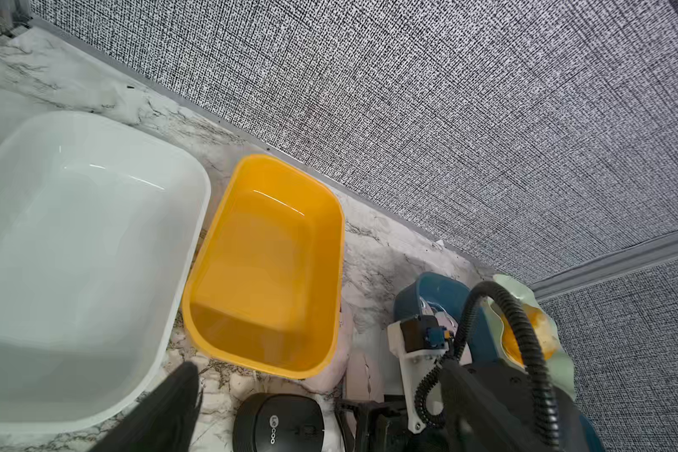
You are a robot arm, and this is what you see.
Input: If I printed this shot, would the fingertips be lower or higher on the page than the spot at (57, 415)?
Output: Higher
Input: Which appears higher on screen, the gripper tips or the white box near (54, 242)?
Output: The white box near (54, 242)
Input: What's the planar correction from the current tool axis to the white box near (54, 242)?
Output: Left: 0.244 m; down: 0.053 m
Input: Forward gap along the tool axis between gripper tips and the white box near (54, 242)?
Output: 0.163 m
